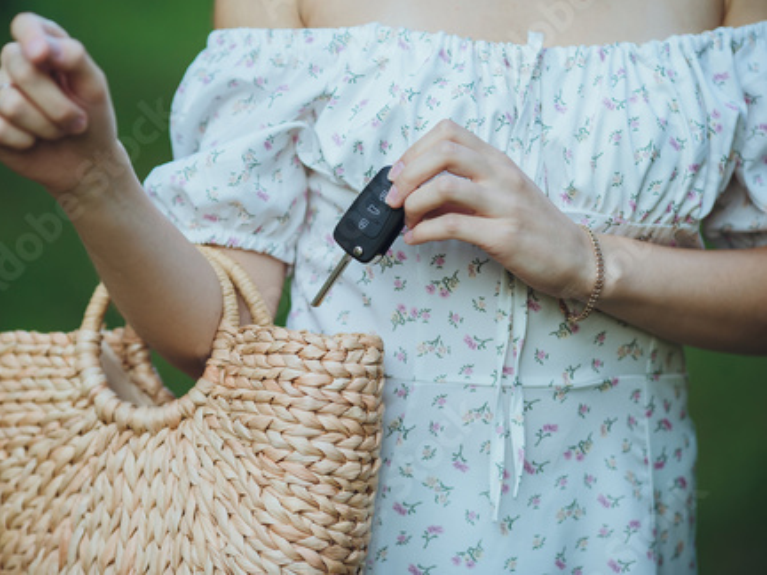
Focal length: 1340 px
Give the 3D distance separating the beaded bracelet at pixel x=597, y=283 and the key at pixel x=364, y=229.
A: 195 mm
B: 132 mm

A

What is the longest measurement of the beaded bracelet?
A: 40 mm
B: 69 mm
C: 13 mm
D: 23 mm

B

Let me know the depth of the woven straw bag.
A: 624 mm
B: 1017 mm
C: 383 mm
D: 1657 mm

B

Compute the depth of the beaded bracelet in camera coordinates.
A: 1070 mm
B: 1593 mm

A

